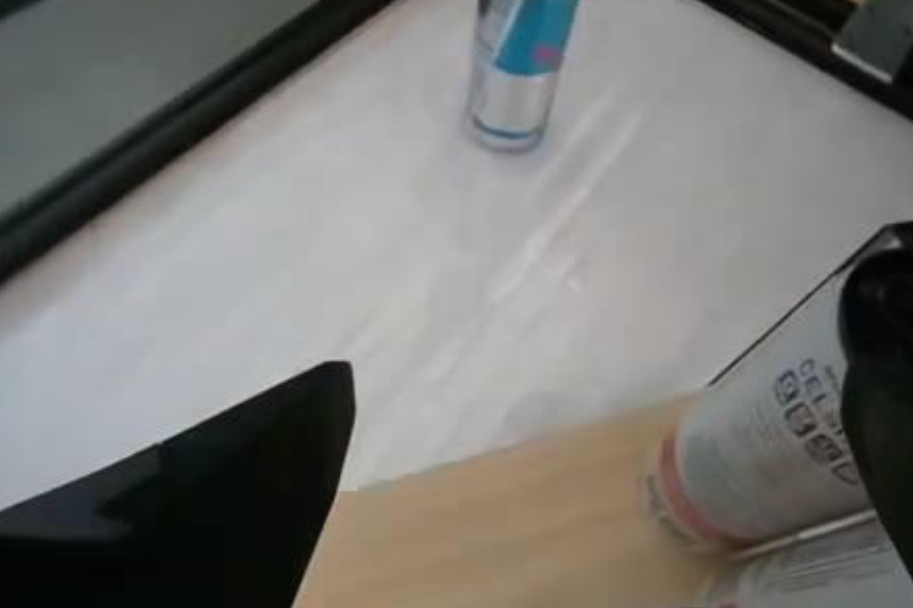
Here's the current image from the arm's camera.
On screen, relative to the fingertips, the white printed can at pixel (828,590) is lower.
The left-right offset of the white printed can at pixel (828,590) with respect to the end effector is 6.8 centimetres to the right.
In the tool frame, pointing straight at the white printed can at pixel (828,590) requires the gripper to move down.
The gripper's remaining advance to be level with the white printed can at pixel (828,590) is 4.0 centimetres.
